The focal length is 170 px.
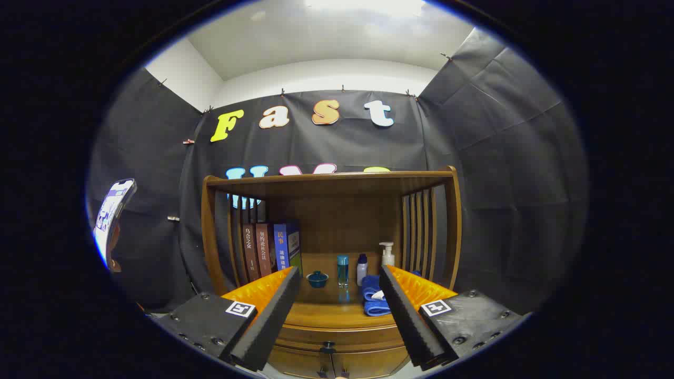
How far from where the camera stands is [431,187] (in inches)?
16.27

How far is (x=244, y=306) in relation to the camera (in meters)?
0.061

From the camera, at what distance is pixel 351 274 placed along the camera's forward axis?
1.973 ft

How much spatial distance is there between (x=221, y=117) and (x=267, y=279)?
1.650m

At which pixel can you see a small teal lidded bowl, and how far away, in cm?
(317, 279), 49.9 cm

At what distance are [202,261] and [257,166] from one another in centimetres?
91.8

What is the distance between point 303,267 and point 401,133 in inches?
41.86

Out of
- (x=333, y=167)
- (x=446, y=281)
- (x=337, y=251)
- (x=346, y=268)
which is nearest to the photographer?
(x=446, y=281)

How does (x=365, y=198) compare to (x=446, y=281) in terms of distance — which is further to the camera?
(x=365, y=198)

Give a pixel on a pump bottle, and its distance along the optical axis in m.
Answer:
(388, 254), 0.528 m

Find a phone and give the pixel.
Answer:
(113, 213)

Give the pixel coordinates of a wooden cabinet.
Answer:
(331,337)

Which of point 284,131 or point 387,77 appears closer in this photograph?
point 284,131

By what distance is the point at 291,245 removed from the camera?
20.46 inches

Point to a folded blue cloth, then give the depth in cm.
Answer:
(373, 306), 31.7 cm

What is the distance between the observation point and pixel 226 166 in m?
1.017

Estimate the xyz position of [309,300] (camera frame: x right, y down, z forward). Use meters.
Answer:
(-0.093, 0.352, 0.416)

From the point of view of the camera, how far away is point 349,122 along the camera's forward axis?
1.048 meters

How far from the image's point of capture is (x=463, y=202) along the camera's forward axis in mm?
799

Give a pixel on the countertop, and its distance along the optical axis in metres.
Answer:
[329,313], 0.341 metres

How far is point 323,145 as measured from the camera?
1.021m

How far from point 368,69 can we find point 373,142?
113.2 cm

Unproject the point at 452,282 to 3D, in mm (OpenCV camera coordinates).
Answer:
(232, 207, 259)
